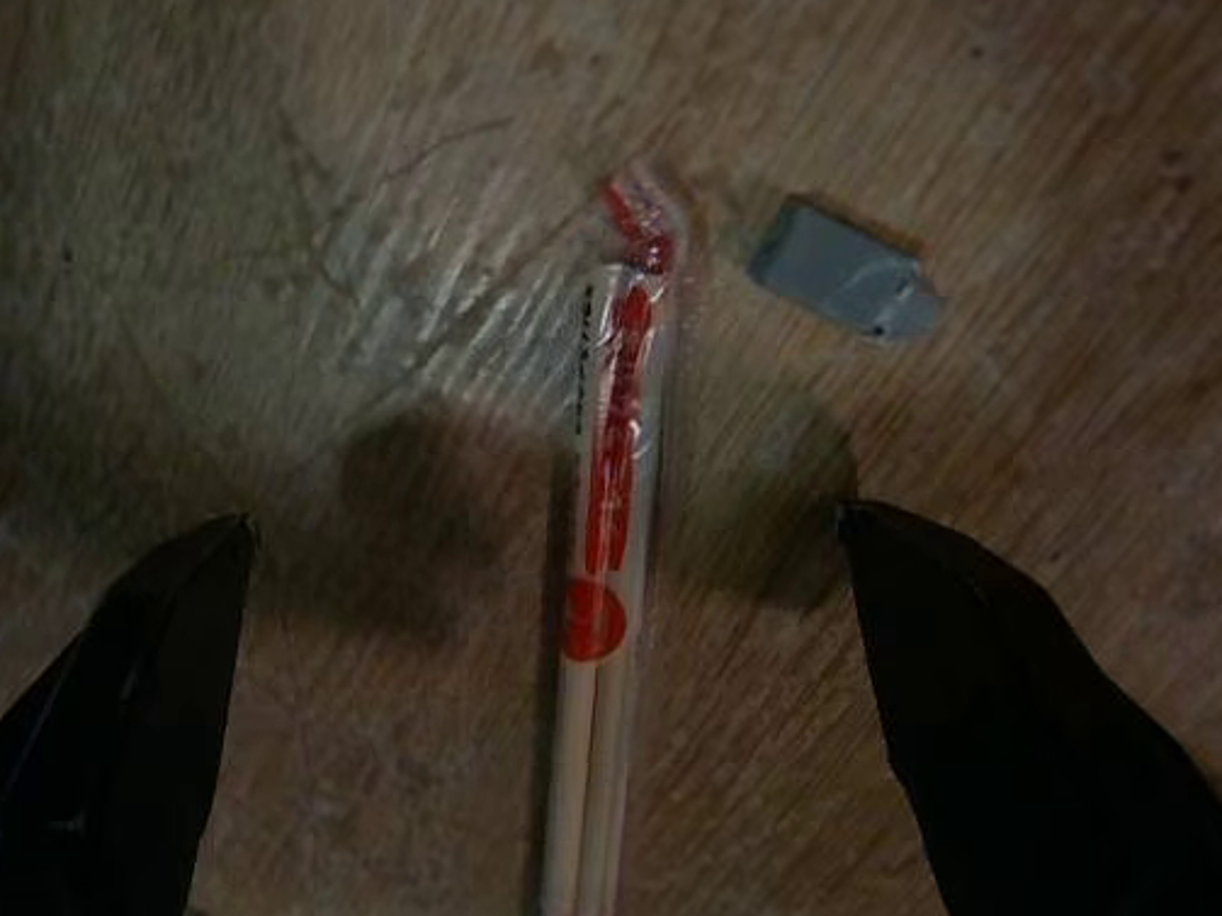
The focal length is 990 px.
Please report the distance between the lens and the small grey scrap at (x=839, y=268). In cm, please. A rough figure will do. ~10 cm.
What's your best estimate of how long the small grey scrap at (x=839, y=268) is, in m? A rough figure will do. ~0.02 m.
